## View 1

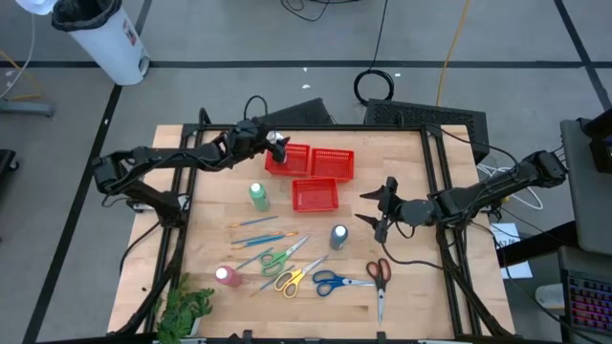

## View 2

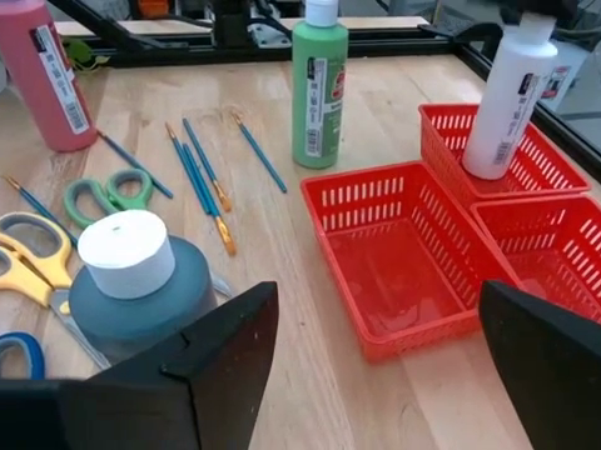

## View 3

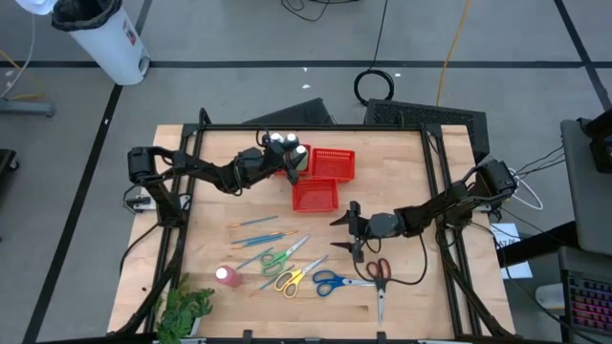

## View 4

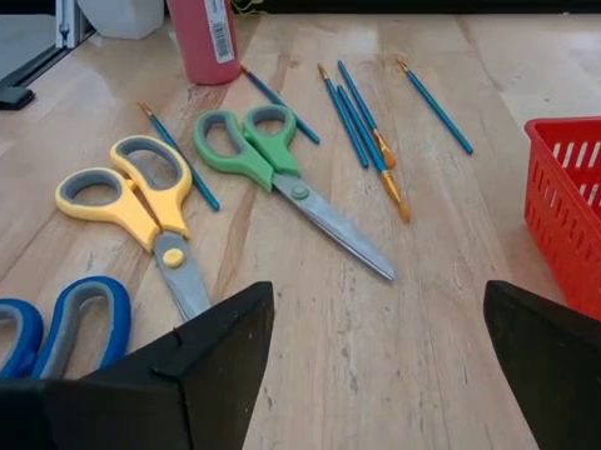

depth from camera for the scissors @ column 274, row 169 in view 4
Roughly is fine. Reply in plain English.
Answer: Somewhere near 263 mm.
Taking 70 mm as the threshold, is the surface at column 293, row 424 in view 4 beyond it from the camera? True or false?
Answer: true
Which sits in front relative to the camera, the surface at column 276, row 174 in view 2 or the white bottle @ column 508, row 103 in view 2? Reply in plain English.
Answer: The closer one is the white bottle @ column 508, row 103 in view 2.
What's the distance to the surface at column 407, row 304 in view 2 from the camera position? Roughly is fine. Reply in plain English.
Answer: Roughly 309 mm.
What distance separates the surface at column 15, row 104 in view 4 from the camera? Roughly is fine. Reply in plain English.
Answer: Its depth is about 351 mm.
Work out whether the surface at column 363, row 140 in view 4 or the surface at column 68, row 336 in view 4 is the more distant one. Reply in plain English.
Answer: Farther: the surface at column 363, row 140 in view 4
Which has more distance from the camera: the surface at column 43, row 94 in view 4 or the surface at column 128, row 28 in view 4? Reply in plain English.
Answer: Looks like the surface at column 128, row 28 in view 4.
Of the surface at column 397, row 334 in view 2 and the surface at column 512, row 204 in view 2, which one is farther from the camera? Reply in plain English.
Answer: The surface at column 512, row 204 in view 2.
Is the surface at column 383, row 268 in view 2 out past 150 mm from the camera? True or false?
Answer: true
